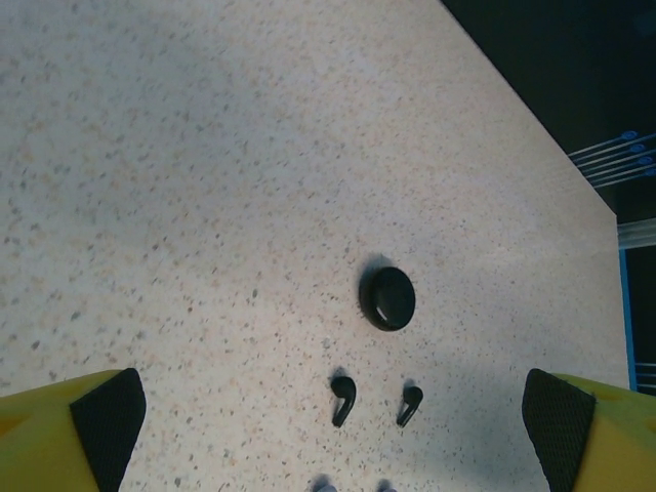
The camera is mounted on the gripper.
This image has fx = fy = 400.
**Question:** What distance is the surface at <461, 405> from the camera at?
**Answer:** approximately 14.1 inches

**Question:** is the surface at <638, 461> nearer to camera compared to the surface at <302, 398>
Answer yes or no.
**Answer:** yes

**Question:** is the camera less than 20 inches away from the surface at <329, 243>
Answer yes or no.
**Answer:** yes

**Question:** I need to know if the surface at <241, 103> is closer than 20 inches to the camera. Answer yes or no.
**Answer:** yes

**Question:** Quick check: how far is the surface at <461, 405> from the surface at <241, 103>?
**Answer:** approximately 12.3 inches

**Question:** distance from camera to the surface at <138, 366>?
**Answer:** approximately 7.8 inches

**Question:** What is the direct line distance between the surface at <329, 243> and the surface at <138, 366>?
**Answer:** approximately 5.8 inches

